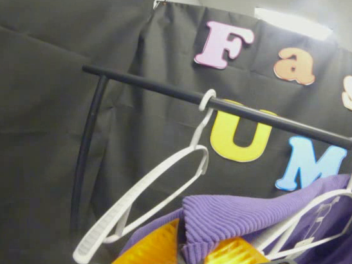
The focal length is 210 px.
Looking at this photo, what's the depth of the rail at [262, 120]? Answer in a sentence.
The rail at [262, 120] sits 26.1 cm from the camera.
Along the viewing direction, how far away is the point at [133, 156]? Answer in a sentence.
From the viewpoint of this photo, the point at [133, 156] is 95.7 cm away.
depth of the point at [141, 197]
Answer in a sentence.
The image puts the point at [141, 197] at a depth of 92.5 cm.
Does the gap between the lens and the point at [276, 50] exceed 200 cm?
No
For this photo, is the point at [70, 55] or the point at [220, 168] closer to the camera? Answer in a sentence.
From the camera's viewpoint, the closer of the point at [70, 55] and the point at [220, 168] is the point at [70, 55].
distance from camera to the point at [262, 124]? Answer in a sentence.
The z-distance from the camera to the point at [262, 124] is 93.7 cm.
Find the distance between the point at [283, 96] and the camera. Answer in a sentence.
The point at [283, 96] has a depth from the camera of 93.0 cm.
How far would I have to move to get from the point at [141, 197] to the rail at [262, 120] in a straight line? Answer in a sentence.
Measured point to point, the point at [141, 197] and the rail at [262, 120] are 81.1 cm apart.
